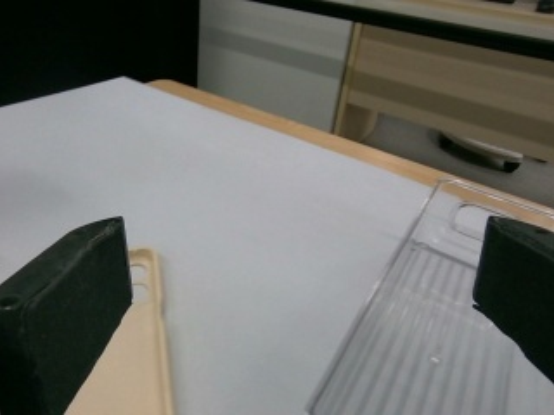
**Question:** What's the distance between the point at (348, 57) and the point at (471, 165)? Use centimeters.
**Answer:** 90.8

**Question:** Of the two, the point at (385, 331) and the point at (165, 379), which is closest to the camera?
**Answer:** point at (165, 379)

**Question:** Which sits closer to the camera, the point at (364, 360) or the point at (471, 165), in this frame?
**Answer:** point at (364, 360)

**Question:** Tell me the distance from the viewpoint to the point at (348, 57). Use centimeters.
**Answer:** 146.0

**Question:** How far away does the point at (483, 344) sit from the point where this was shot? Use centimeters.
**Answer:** 27.2

